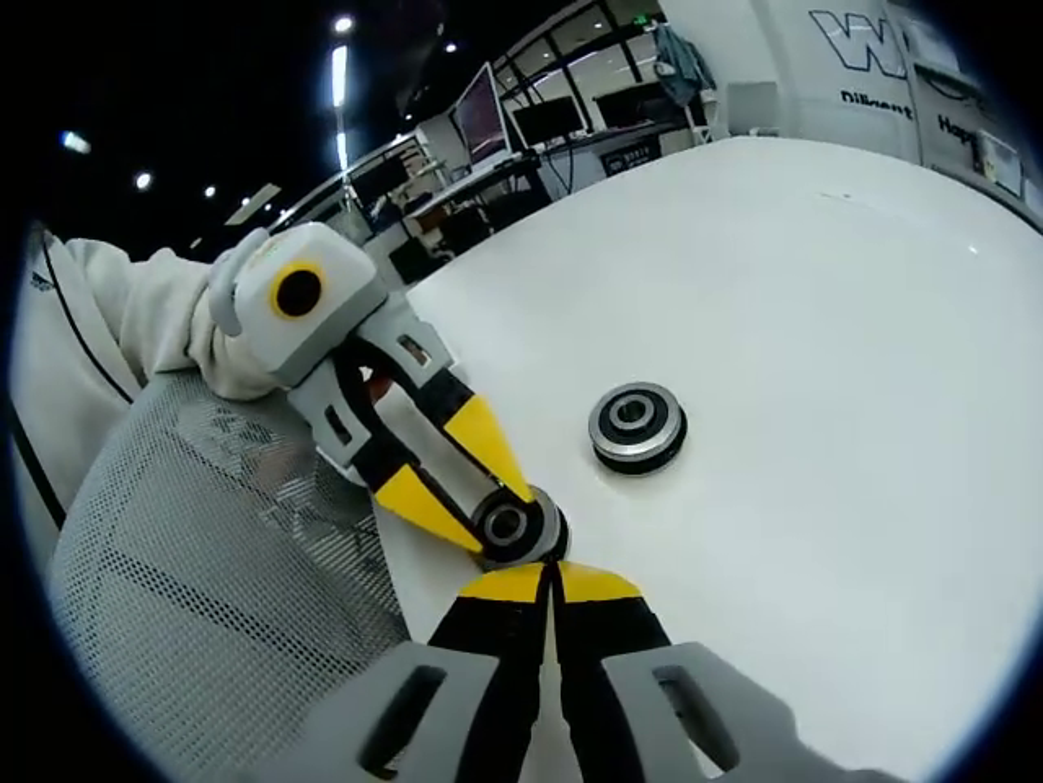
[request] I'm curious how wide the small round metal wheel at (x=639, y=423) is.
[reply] approx. 4.1 centimeters
